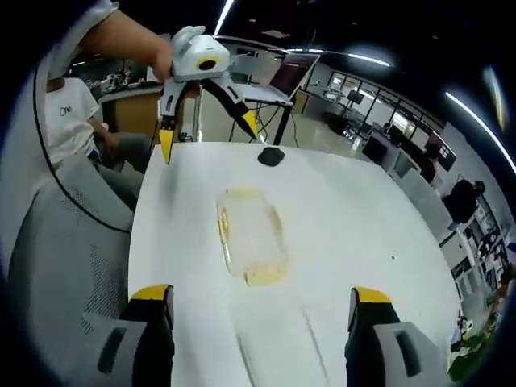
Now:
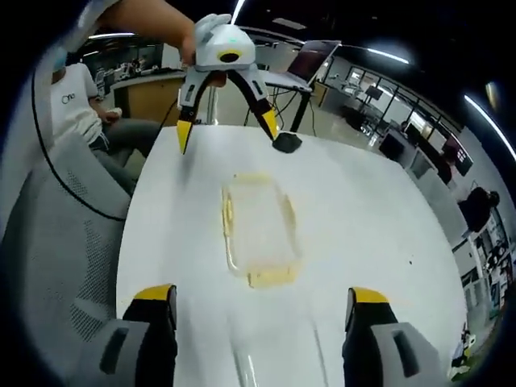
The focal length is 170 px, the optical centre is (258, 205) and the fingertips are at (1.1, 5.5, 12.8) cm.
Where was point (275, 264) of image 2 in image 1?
[267, 265]
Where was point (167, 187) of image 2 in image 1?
[165, 201]
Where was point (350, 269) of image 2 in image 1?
[336, 269]
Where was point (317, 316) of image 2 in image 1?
[309, 309]
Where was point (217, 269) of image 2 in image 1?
[217, 271]
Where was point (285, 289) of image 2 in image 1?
[277, 287]
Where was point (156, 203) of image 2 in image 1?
[157, 216]
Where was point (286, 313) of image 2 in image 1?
[281, 306]
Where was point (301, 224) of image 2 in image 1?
[287, 230]
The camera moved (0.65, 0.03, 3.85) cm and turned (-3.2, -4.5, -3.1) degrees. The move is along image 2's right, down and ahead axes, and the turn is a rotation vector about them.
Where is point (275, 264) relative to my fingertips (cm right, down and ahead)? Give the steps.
In image 1: (267, 265)
Lens distortion: small
With the camera's turn undone = (267, 265) rotated by (3.2, 4.5, 3.1) degrees = (277, 256)
Shift in y = 256 − 264 = -8 px, too small to triangulate
Estimated depth ≈ 23.0 cm
Right of the camera ≈ 2.3 cm
Down from the camera ≈ 8.3 cm
Offset = (right, down, depth) − fingertips = (2.3, 8.3, 23.0) − (1.1, 5.5, 12.8) = (1.2, 2.8, 10.2) cm
Between the fingers? no
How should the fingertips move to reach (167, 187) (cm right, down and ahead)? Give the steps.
In image 1: (165, 201)
Lens distortion: significant, but it mostly cancels in the depth
With the camera's turn undone = (165, 201) rotated by (3.2, 4.5, 3.1) degrees = (182, 187)
Shift in x = 182 − 167 = 15 px
Pixels from centre = 182 − 258 = -76 px
Depth = (focal length × move right − pixels from centre × move ahead) / shift = (170 × 0.65 − (-76) × 3.85) / 15 = (110.5 − (-292.6)) / 15 = 403.1 / 15 = 26.9 cm
Right of the camera ≈ -16.2 cm
Down from the camera ≈ -3.2 cm
Offset = (right, down, depth) − fingertips = (-16.2, -3.2, 26.9) − (1.1, 5.5, 12.8) = (-17.3, -8.7, 14.1) cm
Between the fingers? no
